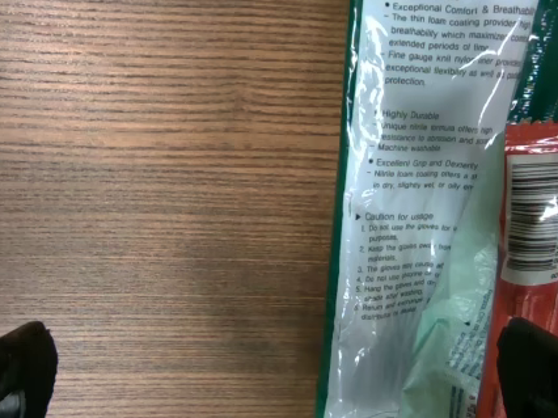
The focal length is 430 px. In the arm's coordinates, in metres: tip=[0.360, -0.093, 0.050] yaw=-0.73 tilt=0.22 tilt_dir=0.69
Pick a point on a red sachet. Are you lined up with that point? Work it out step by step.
Red sachet: pixel (557, 178)
Where the gripper would land: (269, 251)
Error right in the picture ≈ 0.065 m
Error up in the picture ≈ 0.037 m
Picture right, in the arm's axes = (cos(yaw), sin(yaw)) = (cos(-0.73), sin(-0.73)) = (0.745, -0.667)
Picture up, in the arm's axes = (-sin(yaw), cos(yaw)) = (0.667, 0.745)
Move = error right × picture right + error up × picture up = 0.065 × (0.745, -0.667) + 0.037 × (0.667, 0.745) = (0.073, -0.016) m
Goal = tip + move = (0.360, -0.093) + (0.073, -0.016) = (0.433, -0.109) m
Length of the move = √(0.073² + (-0.016)²) = 0.075 m
Lined up (within 0.02 m)? 0.075 ≥ 0.02, so no
